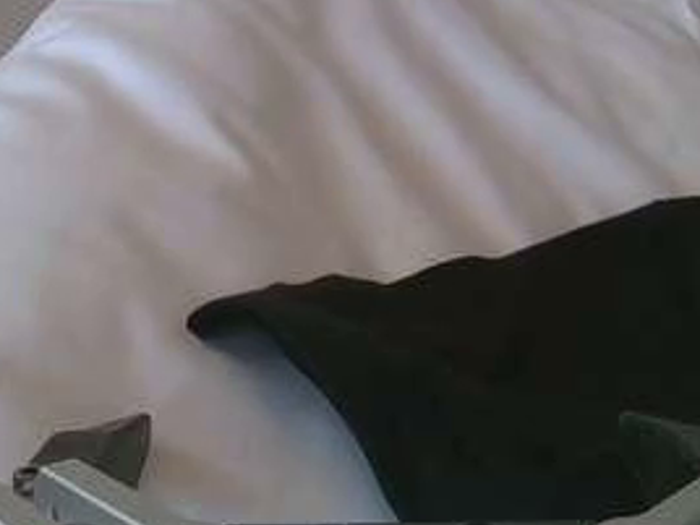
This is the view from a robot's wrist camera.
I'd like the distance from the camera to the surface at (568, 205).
Around 15.0 in.
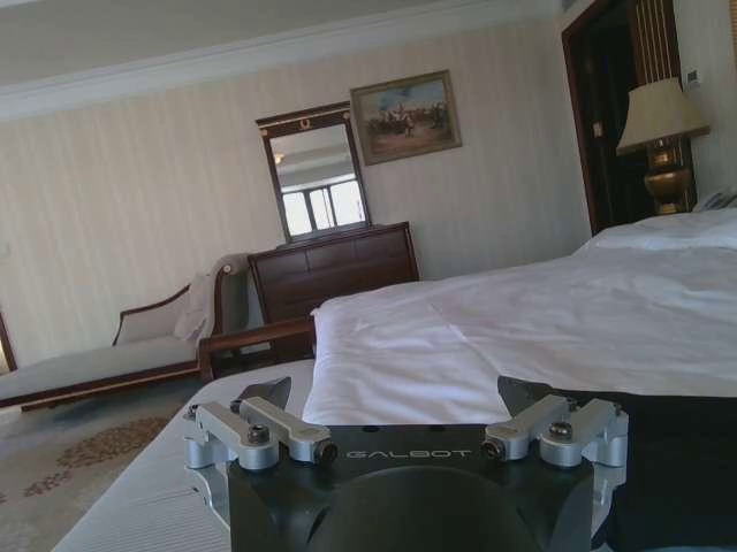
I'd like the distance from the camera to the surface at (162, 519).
Around 30.8 in.
